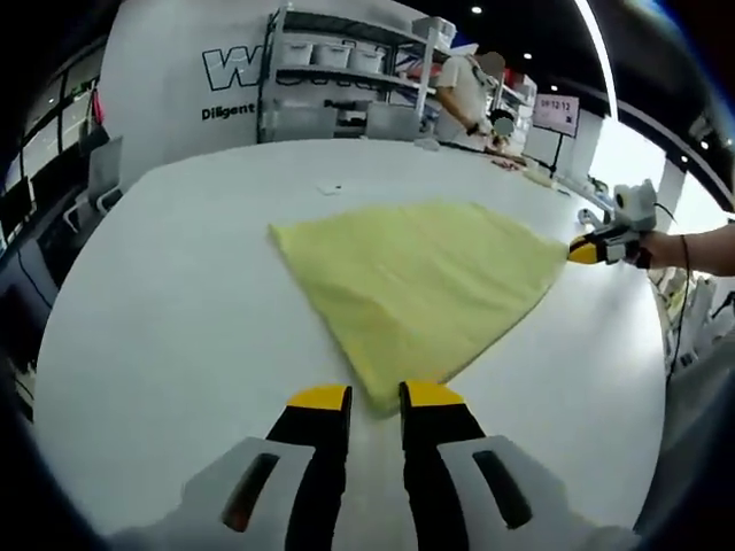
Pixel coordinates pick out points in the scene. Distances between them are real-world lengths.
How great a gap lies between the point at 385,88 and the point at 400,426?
10.451ft

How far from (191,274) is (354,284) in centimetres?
15.6

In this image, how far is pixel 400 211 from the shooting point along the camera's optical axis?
32.7 cm

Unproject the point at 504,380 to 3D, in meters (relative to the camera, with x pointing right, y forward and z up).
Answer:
(0.092, 0.141, -0.074)

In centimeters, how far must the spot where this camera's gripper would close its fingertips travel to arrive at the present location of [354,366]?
1.9

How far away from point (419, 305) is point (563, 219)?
61.2cm

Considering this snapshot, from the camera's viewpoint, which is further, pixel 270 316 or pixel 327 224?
pixel 327 224

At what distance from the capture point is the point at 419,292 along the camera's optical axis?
0.197 metres

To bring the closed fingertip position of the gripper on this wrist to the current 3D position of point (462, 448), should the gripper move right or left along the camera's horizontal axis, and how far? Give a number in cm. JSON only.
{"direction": "right", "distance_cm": 2.9}

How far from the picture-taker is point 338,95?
2.123m

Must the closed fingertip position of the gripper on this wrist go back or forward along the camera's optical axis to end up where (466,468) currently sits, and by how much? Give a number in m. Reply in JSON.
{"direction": "back", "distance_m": 0.077}

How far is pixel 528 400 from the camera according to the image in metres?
0.127

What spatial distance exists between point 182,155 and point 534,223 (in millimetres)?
2606

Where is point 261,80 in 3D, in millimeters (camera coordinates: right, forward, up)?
(-1069, 1581, 1847)

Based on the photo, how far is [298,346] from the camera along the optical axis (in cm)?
14.8

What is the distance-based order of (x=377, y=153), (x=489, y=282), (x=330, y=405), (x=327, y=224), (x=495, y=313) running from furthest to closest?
(x=377, y=153), (x=327, y=224), (x=489, y=282), (x=495, y=313), (x=330, y=405)

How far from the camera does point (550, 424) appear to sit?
0.362ft

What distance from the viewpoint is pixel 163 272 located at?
6.95 inches

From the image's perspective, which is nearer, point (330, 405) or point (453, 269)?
point (330, 405)

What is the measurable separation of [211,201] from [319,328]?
302 millimetres

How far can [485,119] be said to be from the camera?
3.794 feet

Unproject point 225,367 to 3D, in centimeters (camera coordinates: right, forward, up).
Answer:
(-9.3, 12.5, -5.8)

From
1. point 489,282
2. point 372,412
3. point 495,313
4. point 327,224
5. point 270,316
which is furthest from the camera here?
point 327,224

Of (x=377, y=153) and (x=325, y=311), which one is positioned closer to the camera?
(x=325, y=311)

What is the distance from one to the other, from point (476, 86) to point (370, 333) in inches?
64.82

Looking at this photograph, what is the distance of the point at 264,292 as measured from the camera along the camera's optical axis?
18.2 cm

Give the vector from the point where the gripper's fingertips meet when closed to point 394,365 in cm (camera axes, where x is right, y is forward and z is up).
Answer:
(1.5, 1.7, -0.5)
